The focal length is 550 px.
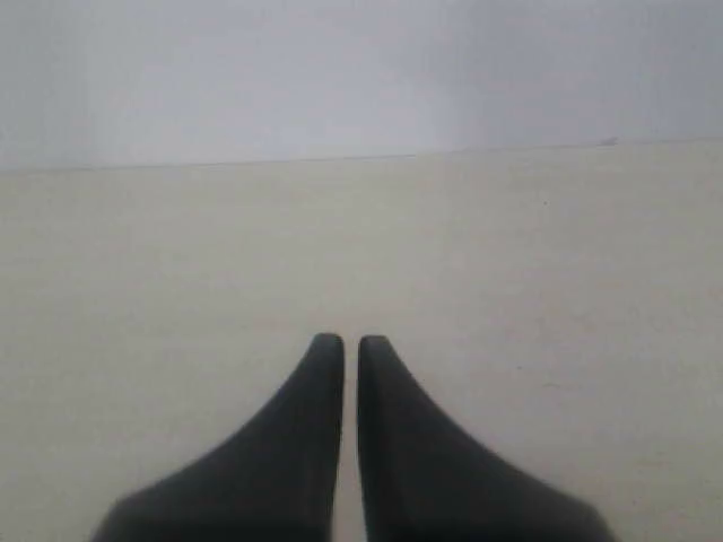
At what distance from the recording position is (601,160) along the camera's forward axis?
1.995 feet

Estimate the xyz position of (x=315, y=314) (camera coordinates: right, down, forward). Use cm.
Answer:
(-3.2, 5.1, 40.9)

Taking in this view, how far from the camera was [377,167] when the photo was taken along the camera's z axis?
611 mm

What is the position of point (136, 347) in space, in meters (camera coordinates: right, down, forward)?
(-0.156, 0.071, 0.393)

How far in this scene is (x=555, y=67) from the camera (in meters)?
0.580

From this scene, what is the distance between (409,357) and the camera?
368 millimetres

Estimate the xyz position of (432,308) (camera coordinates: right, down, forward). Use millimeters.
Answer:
(54, 47, 413)

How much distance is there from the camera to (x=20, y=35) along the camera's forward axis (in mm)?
511

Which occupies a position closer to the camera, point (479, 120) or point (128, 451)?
point (128, 451)

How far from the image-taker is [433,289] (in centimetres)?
43.2

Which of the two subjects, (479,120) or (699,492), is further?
(479,120)

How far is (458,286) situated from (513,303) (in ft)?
0.143

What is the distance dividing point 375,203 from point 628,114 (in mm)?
308

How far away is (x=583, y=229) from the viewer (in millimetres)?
496

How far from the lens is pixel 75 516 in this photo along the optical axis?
0.922 ft

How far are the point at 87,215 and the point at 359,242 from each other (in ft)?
0.886

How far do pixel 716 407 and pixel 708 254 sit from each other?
17.6 cm

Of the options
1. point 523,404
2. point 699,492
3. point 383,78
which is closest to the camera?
point 699,492

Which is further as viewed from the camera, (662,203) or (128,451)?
(662,203)

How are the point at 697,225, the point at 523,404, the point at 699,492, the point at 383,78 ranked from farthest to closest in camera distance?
the point at 383,78
the point at 697,225
the point at 523,404
the point at 699,492

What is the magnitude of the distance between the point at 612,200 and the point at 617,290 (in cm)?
14.2

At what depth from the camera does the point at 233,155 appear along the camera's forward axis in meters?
0.597

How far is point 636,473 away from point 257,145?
0.452m
